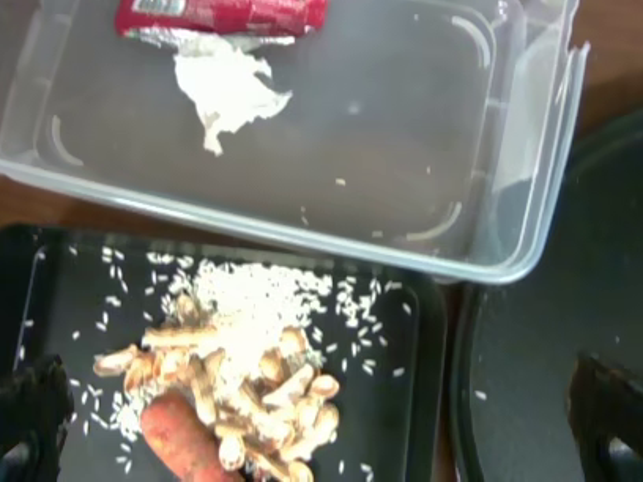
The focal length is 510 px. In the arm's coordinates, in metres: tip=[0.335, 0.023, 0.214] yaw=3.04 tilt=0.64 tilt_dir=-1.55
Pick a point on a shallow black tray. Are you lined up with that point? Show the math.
Shallow black tray: pixel (24, 293)
Going straight down, the gripper lands at: (353, 319)
Error right in the picture ≈ -0.212 m
Error up in the picture ≈ 0.014 m
Picture right, in the arm's axes = (cos(yaw), sin(yaw)) = (cos(3.04), sin(3.04)) = (-0.995, 0.101)
Picture up, in the arm's axes = (-sin(yaw), cos(yaw)) = (-0.101, -0.995)
Move = error right × picture right + error up × picture up = -0.212 × (-0.995, 0.101) + 0.014 × (-0.101, -0.995) = (0.210, -0.035) m
New position = tip + move = (0.335, 0.023) + (0.210, -0.035) = (0.545, -0.012) m
Distance to move = √(0.210² + (-0.035)²) = 0.213 m
Lined up (within 0.02 m)? 0.213 ≥ 0.02, so no
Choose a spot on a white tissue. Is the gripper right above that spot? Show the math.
White tissue: pixel (226, 85)
Going straight down, the gripper lands at: (353, 319)
Error right in the picture ≈ -0.073 m
Error up in the picture ≈ 0.135 m
Picture right, in the arm's axes = (cos(yaw), sin(yaw)) = (cos(3.04), sin(3.04)) = (-0.995, 0.101)
Picture up, in the arm's axes = (-sin(yaw), cos(yaw)) = (-0.101, -0.995)
Move = error right × picture right + error up × picture up = -0.073 × (-0.995, 0.101) + 0.135 × (-0.101, -0.995) = (0.059, -0.142) m
New position = tip + move = (0.335, 0.023) + (0.059, -0.142) = (0.394, -0.119) m
Distance to move = √(0.059² + (-0.142)²) = 0.154 m
Lined up (within 0.02 m)? 0.154 ≥ 0.02, so no
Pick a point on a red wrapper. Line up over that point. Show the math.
Red wrapper: pixel (224, 7)
Going straight down, the gripper lands at: (353, 319)
Error right in the picture ≈ -0.085 m
Error up in the picture ≈ 0.202 m
Picture right, in the arm's axes = (cos(yaw), sin(yaw)) = (cos(3.04), sin(3.04)) = (-0.995, 0.101)
Picture up, in the arm's axes = (-sin(yaw), cos(yaw)) = (-0.101, -0.995)
Move = error right × picture right + error up × picture up = -0.085 × (-0.995, 0.101) + 0.202 × (-0.101, -0.995) = (0.064, -0.210) m
New position = tip + move = (0.335, 0.023) + (0.064, -0.210) = (0.399, -0.187) m
Distance to move = √(0.064² + (-0.210)²) = 0.220 m
Lined up already (within 0.02 m)? 0.220 ≥ 0.02, so no
